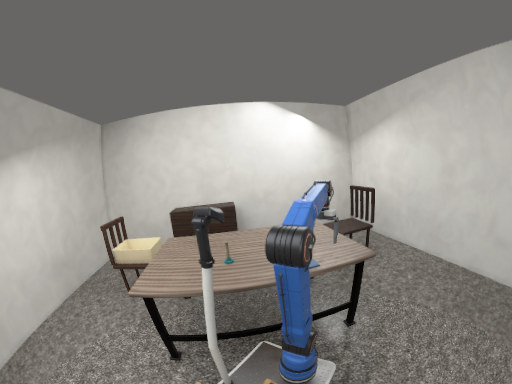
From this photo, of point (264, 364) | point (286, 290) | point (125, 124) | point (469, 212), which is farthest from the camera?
point (125, 124)

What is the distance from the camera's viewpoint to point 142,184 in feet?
10.577

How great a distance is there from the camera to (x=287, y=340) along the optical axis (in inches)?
25.15

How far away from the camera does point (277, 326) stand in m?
1.169

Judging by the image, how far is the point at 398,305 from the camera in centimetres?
131.2

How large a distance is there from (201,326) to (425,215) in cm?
326.3

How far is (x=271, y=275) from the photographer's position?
1105 millimetres

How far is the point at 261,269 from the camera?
119.3 cm

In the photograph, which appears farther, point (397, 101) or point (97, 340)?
point (397, 101)

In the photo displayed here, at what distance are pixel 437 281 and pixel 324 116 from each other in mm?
3598

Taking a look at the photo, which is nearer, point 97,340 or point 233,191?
point 97,340

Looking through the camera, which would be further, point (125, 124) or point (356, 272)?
point (125, 124)

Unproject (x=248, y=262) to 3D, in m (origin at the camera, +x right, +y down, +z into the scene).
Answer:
(-0.053, 0.500, 1.310)

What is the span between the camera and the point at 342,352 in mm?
1013

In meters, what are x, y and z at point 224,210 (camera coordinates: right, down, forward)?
(-0.507, 0.298, 3.077)

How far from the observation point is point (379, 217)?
318.8cm

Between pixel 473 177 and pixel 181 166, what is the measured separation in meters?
4.505

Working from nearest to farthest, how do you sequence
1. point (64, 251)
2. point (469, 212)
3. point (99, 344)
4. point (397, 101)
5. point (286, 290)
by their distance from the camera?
point (286, 290)
point (99, 344)
point (469, 212)
point (64, 251)
point (397, 101)

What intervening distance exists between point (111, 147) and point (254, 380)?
4.152 meters

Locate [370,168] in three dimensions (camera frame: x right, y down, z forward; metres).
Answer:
(2.254, -0.463, 3.332)

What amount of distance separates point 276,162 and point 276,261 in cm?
321.4

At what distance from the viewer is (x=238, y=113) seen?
3.410m

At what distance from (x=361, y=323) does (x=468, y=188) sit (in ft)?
6.830
